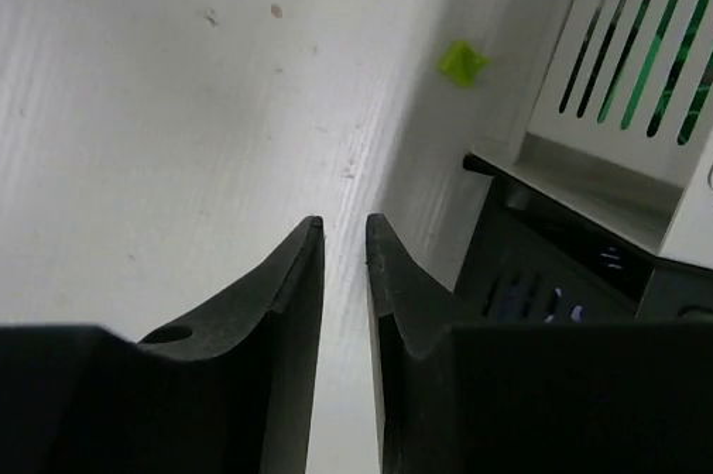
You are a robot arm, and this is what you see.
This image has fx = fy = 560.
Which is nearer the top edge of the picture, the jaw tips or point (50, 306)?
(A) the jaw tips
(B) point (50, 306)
A
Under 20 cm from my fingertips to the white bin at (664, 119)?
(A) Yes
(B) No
A
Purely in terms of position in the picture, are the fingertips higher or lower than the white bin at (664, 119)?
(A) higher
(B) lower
B
